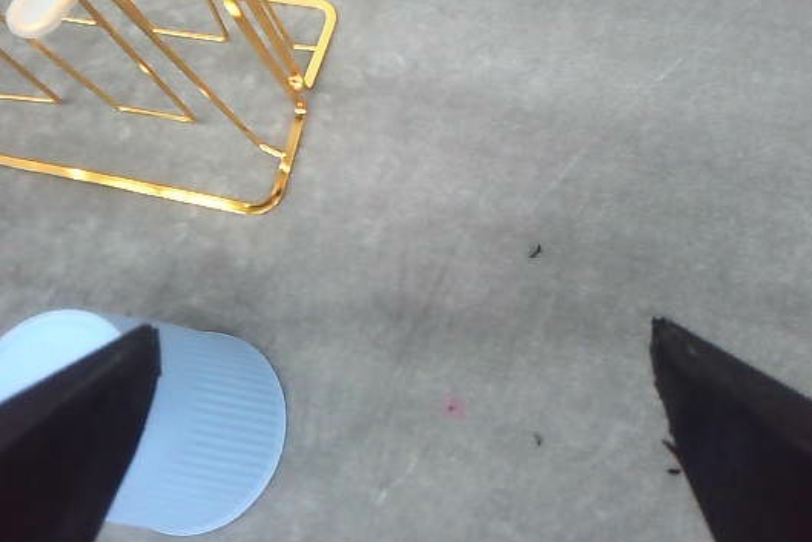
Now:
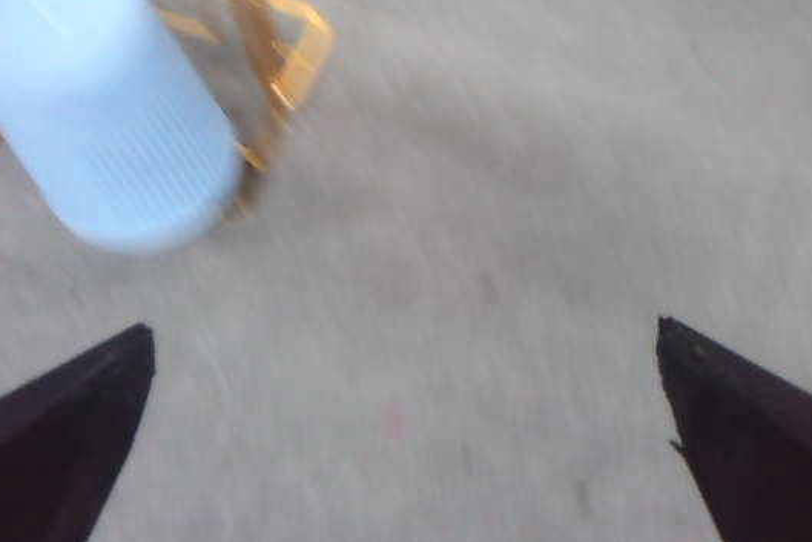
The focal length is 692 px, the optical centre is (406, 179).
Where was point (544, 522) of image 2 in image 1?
[628, 487]
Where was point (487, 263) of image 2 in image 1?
[529, 221]
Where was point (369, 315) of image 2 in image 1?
[412, 292]
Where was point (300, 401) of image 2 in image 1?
[352, 388]
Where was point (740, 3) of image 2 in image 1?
out of view
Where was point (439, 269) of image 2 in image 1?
[480, 235]
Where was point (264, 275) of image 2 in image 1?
[302, 267]
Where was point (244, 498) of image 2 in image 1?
[308, 493]
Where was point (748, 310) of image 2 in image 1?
out of view
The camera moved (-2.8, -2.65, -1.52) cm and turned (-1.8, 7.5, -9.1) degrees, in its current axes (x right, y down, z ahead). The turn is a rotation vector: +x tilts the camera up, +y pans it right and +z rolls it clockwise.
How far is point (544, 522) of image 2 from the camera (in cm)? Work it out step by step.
Same point in image 1: (628, 487)
Lens distortion: small
Corrected for the turn = (628, 487) rotated by (1.8, -7.5, 9.1) degrees = (483, 476)
Parallax in x = 483 - 544 = -61 px
Pixels from centre = 483 - 406 = 77 px
Depth = (focal length * move right - pixels from centre * move ahead) / parallax = (692 * (-2.8) - 77 * (-1.52)) / (-61) = (-1937.6 - (-117.04)) / (-61) = -1820.56 / (-61) = 29.8 cm
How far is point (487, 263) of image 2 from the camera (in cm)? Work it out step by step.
Same point in image 1: (529, 221)
Lens distortion: small
Corrected for the turn = (529, 221) rotated by (1.8, -7.5, 9.1) degrees = (431, 210)
Parallax in x = 431 - 487 = -56 px
Pixels from centre = 431 - 406 = 25 px
Depth = (focal length * move right - pixels from centre * move ahead) / parallax = (692 * (-2.8) - 25 * (-1.52)) / (-56) = (-1937.6 - (-38)) / (-56) = -1899.6 / (-56) = 33.9 cm
